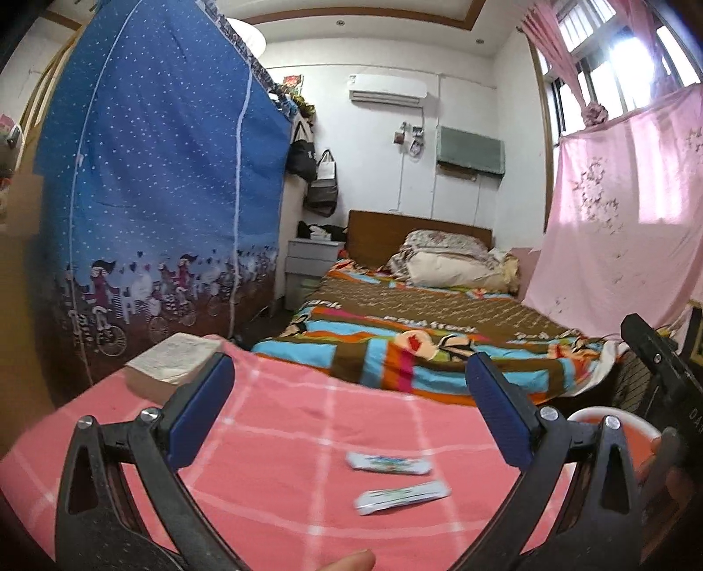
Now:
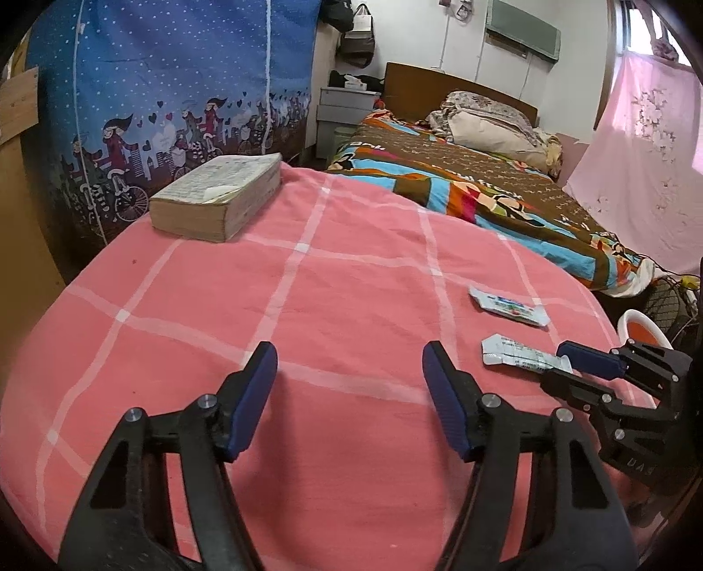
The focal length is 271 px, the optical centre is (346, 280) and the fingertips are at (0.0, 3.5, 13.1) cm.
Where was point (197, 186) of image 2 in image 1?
[158, 363]
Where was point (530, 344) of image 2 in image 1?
[401, 491]
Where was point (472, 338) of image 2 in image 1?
[341, 490]
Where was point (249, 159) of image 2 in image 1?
[199, 342]
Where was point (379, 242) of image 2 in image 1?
[284, 419]
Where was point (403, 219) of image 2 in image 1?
[311, 397]
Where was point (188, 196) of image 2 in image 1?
[151, 371]
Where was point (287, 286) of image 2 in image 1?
[213, 447]
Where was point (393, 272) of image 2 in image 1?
[288, 442]
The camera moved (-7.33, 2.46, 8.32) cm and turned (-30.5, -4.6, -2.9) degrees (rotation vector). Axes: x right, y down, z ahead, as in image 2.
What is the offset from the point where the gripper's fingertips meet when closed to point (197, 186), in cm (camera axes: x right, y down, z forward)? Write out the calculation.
Same point in image 1: (158, 363)
Lens distortion: too large to triangulate
Depth: about 20.7 cm
Right of the camera: about -13.4 cm
Down from the camera: about -8.4 cm
From the fingertips = (right, down, depth) - fingertips = (-13.4, -8.4, 20.7) - (0.0, 3.5, 13.1) = (-13.4, -11.9, 7.6) cm
Would the fingertips close on that exact spot? no
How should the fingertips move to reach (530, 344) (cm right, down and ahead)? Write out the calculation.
Same point in image 1: (401, 491)
Lens distortion: too large to triangulate
Depth: about 15.6 cm
Right of the camera: about 13.0 cm
Down from the camera: about 4.6 cm
From the fingertips = (right, down, depth) - fingertips = (13.0, 4.6, 15.6) - (0.0, 3.5, 13.1) = (13.0, 1.1, 2.5) cm
Would the fingertips close on that exact spot? no
